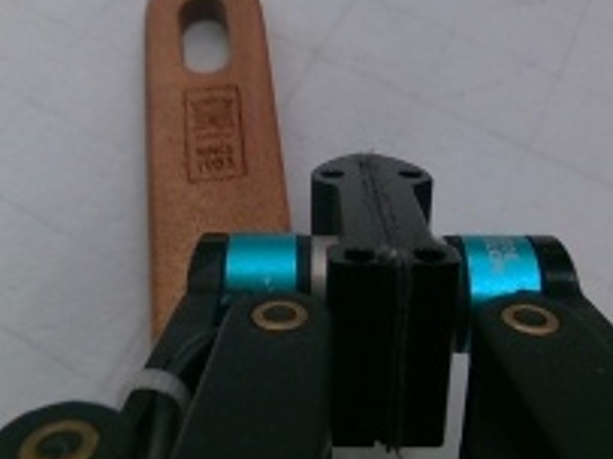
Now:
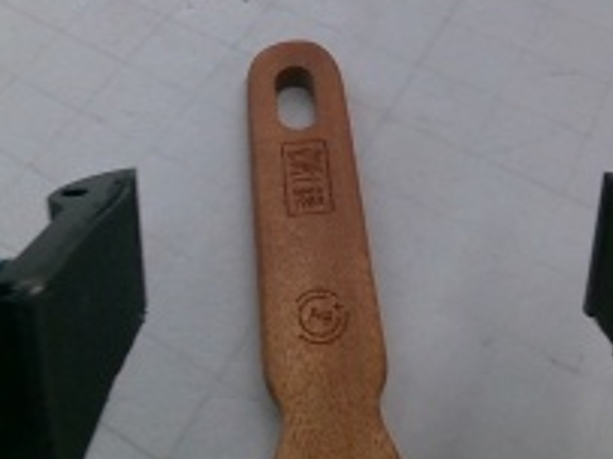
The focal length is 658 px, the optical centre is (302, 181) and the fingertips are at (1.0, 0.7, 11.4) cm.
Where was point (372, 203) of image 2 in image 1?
[298, 164]
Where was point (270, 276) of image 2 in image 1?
[164, 260]
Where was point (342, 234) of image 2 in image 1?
[256, 203]
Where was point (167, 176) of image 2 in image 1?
[47, 134]
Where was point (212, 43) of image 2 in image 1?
out of view
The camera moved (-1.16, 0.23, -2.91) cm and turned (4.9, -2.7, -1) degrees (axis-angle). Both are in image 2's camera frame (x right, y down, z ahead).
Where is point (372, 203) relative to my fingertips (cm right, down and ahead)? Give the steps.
In image 1: (298, 164)
Lens distortion: small
Without the rotation = (298, 164) rotated by (-4.9, 2.7, 1) degrees = (329, 221)
Parallax in x = 329 − 372 = -43 px
Pixels from centre = 329 − 302 = 27 px
Depth = (focal length × move right − pixels from centre × move ahead) ÷ parallax = (658 × (-1.16) − 27 × (-2.91)) ÷ (-43) = (-763.28 − (-78.57)) ÷ (-43) = -684.71 ÷ (-43) = 15.9 cm
Right of the camera = (x − centre x) × depth ÷ focal length = (372 − 302) × 15.9 ÷ 658 = 1.7 cm
Down from the camera = (y − centre y) × depth ÷ focal length = (203 − 181) × 15.9 ÷ 658 = 0.5 cm
Offset = (right, down, depth) − fingertips = (1.7, 0.5, 15.9) − (1.0, 0.7, 11.4) = (0.7, -0.2, 4.5) cm
Would the fingertips close on that exact spot? no
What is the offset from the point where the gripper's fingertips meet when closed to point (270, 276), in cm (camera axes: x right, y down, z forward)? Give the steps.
In image 1: (164, 260)
Lens distortion: small
Without the rotation = (164, 260) rotated by (-4.9, 2.7, 1) degrees = (193, 315)
Parallax in x = 193 − 270 = -77 px
Pixels from centre = 193 − 302 = -109 px
Depth = (focal length × move right − pixels from centre × move ahead) ÷ parallax = (658 × (-1.16) − (-109) × (-2.91)) ÷ (-77) = (-763.28 − 317.19) ÷ (-77) = -1080.47 ÷ (-77) = 14.0 cm
Right of the camera = (x − centre x) × depth ÷ focal length = (270 − 302) × 14.0 ÷ 658 = -0.7 cm
Down from the camera = (y − centre y) × depth ÷ focal length = (276 − 181) × 14.0 ÷ 658 = 2.0 cm
Offset = (right, down, depth) − fingertips = (-0.7, 2.0, 14.0) − (1.0, 0.7, 11.4) = (-1.7, 1.3, 2.6) cm
Would the fingertips close on that exact spot? no
